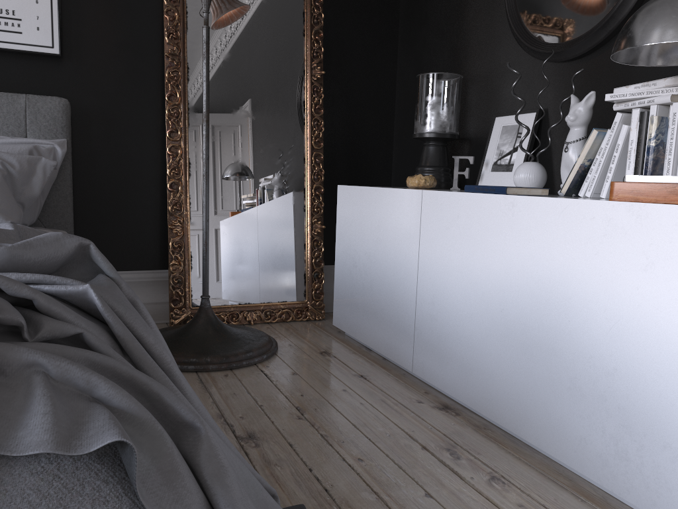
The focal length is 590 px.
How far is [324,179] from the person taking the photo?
13.0 ft

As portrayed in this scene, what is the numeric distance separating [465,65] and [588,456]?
2335mm

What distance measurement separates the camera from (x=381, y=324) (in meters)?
2.99

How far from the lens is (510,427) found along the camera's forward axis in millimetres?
2107

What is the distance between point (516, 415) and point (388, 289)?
100cm

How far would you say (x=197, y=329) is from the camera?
2999 mm

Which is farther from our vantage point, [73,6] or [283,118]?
[283,118]

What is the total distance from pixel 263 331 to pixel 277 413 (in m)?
1.23

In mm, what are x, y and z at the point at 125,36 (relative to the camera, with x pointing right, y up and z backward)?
(-1214, 1307, -3338)

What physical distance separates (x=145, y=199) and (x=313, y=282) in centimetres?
116

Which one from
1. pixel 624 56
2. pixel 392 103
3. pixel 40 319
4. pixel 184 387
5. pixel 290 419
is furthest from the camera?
pixel 392 103

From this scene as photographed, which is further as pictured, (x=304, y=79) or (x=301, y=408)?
(x=304, y=79)

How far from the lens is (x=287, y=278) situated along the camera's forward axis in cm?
375

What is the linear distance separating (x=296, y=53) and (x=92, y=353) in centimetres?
301

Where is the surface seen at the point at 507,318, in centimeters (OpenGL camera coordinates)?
(60, -19, -211)

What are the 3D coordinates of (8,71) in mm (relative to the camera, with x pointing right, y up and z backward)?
(-1763, 1037, -3136)

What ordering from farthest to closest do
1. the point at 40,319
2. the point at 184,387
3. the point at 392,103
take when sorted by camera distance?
the point at 392,103
the point at 184,387
the point at 40,319

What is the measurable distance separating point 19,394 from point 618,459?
61.1 inches

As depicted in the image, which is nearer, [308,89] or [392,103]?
[308,89]

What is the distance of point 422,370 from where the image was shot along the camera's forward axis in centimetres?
264

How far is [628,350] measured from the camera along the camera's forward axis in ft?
5.41

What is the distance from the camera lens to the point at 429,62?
3694mm

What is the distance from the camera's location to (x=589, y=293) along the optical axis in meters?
1.77
